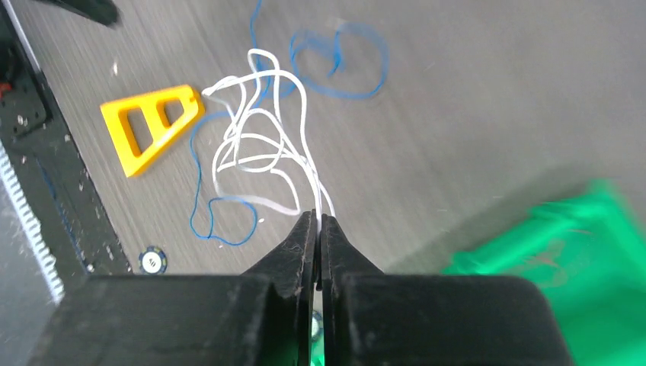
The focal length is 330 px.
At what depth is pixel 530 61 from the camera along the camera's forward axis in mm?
334

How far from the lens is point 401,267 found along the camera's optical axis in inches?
14.25

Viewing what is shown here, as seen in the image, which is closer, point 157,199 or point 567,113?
point 567,113

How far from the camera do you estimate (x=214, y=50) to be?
0.40 m

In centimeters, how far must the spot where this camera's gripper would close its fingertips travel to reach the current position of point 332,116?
24.2

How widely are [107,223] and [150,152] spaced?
0.12 meters

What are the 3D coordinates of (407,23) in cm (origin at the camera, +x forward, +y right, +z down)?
(35.5, 9.0, -17.4)

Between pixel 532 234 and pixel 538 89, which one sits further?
pixel 538 89

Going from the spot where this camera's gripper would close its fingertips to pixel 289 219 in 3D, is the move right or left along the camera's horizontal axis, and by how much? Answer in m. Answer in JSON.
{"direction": "left", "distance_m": 0.039}

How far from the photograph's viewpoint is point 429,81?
0.35 meters

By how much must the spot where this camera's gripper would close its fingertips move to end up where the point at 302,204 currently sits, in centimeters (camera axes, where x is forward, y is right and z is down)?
(23.1, -2.2, 0.7)

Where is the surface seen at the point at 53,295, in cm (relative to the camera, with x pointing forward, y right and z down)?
(44.5, -37.0, 15.2)

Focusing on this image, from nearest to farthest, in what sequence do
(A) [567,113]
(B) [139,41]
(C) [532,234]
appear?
(C) [532,234], (A) [567,113], (B) [139,41]

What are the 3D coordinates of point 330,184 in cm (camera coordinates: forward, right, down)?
(37.4, 0.7, 0.0)

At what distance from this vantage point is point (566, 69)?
1.076ft

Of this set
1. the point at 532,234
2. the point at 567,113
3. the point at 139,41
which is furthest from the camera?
the point at 139,41

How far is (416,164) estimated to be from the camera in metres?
0.36

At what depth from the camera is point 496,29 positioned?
339 millimetres

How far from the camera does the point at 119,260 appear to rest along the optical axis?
0.43 metres

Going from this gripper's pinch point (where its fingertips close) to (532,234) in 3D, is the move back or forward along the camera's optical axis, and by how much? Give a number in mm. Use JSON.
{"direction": "forward", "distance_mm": 134}

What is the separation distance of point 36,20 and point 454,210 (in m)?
0.59

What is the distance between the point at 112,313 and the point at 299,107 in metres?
0.36

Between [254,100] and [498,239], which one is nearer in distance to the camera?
[498,239]

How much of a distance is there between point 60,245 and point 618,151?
66.6cm

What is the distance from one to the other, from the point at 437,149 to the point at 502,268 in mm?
137

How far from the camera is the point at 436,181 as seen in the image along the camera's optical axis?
0.35 m

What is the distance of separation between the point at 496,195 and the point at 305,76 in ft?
0.80
